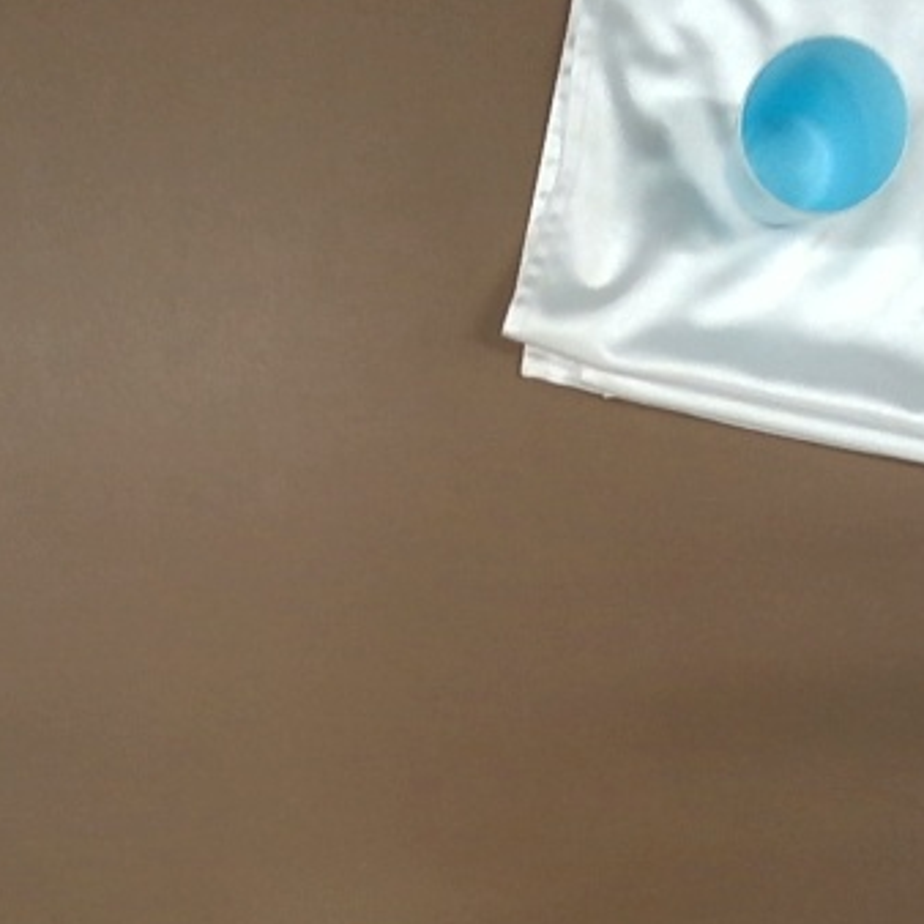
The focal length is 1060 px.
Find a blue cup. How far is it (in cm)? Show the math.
Pixel: (821, 113)
Endpoints: (796, 46), (850, 206)
Size in pixels = √((850 − 796)² + (206 − 46)²) = 169 px
Real size ≈ 7.6 cm
Distance = focal length × real size ÷ size in pixels = 1060 × 7.6 ÷ 169 = 47.7 cm
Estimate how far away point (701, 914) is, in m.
0.629
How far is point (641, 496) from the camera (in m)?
0.583
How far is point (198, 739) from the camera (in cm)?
61.2
